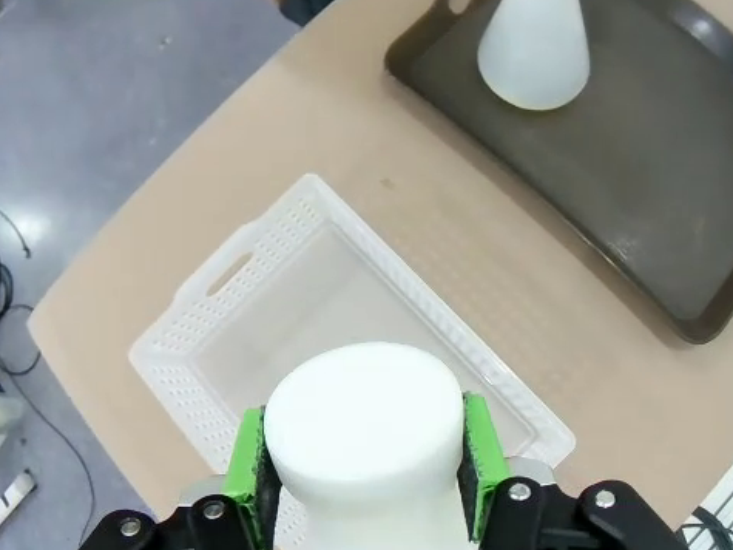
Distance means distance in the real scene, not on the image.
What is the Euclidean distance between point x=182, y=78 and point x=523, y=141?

Somewhere around 131.7 centimetres.

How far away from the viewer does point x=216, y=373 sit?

Close to 48.1 centimetres.

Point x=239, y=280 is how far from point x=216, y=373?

approx 9.1 centimetres

